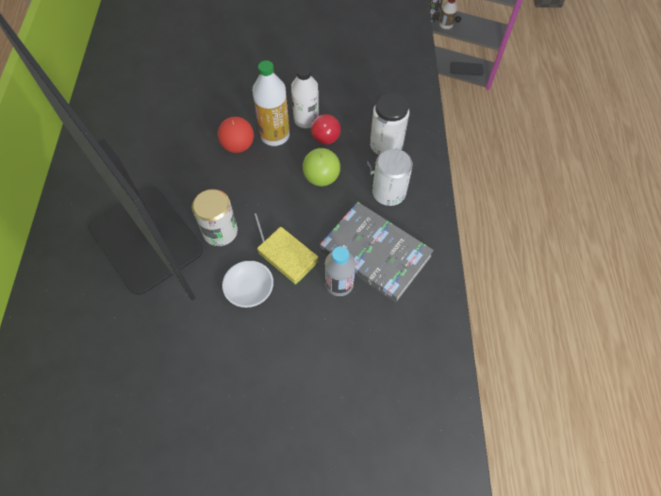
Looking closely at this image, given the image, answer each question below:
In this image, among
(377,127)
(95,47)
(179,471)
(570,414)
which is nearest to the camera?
(179,471)

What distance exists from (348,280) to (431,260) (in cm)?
20.1

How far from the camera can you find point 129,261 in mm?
1092

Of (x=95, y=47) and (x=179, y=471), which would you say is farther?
(x=95, y=47)

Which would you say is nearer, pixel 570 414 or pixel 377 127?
pixel 377 127

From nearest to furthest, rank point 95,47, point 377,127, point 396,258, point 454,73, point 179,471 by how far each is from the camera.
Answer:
point 179,471 → point 396,258 → point 377,127 → point 95,47 → point 454,73

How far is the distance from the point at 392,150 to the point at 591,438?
1217 millimetres

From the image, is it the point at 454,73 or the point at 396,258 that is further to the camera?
the point at 454,73

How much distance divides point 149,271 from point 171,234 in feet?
0.301

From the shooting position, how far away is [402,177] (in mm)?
1077

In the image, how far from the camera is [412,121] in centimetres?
128.1

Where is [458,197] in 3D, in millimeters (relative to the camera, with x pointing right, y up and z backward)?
(507, 200, -2126)

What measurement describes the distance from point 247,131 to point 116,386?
593mm

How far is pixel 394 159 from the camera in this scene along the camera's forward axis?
1090mm

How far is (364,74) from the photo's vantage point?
1352 mm

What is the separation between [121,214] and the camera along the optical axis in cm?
114.5

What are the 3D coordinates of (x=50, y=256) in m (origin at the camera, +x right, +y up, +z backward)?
(-0.585, -0.017, -1.108)

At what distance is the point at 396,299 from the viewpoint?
1047mm

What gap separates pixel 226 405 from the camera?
967 millimetres

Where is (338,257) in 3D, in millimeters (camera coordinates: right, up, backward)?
(14, -18, -964)

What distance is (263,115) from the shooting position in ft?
3.803

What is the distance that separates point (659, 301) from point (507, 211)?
60.6 centimetres

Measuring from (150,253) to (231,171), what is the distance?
0.261m
